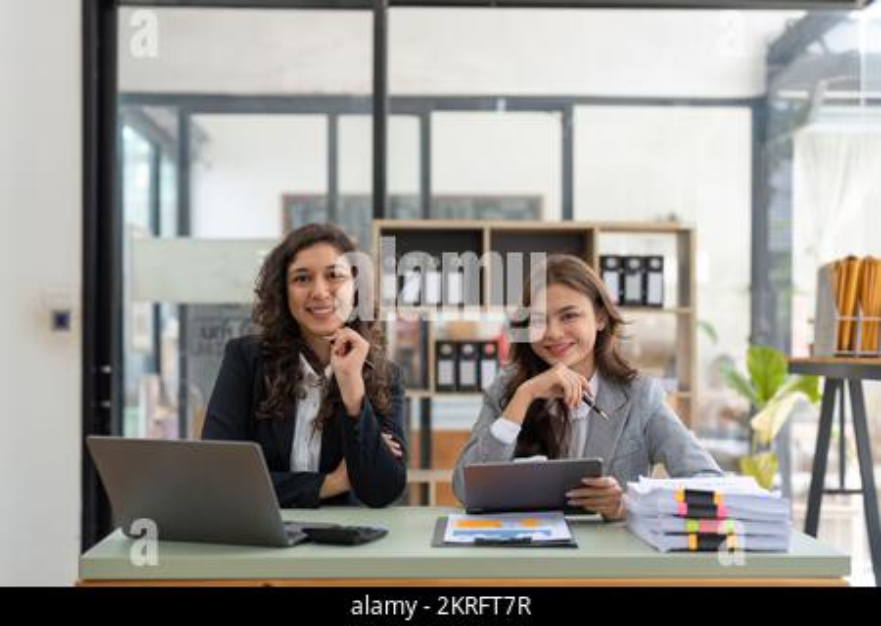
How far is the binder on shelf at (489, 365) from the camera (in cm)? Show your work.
Edge pixels: (486, 341), (486, 388)
Physical size ≈ 18.2 cm
Size in the image = 388 - 341 = 47 px
Focal length ≈ 1060 px
Depth = focal length * physical size / size in the image = 1060 * 18.2 / 47 = 410.5 cm
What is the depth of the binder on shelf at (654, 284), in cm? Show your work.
Edge pixels: (654, 255), (654, 307)
Physical size ≈ 20.2 cm
Size in the image = 307 - 255 = 52 px
Depth = focal length * physical size / size in the image = 1060 * 20.2 / 52 = 411.8 cm
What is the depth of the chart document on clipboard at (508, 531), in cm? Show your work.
Edge pixels: (443, 529), (570, 529)
Physical size ≈ 23.4 cm
Size in the image = 570 - 443 = 127 px
Depth = focal length * physical size / size in the image = 1060 * 23.4 / 127 = 195.3 cm
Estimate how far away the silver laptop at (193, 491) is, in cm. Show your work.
Edge pixels: (86, 439), (301, 536)
Physical size ≈ 40.4 cm
Size in the image = sqrt((301 - 86)^2 + (536 - 439)^2) = 236 px
Depth = focal length * physical size / size in the image = 1060 * 40.4 / 236 = 181.5 cm
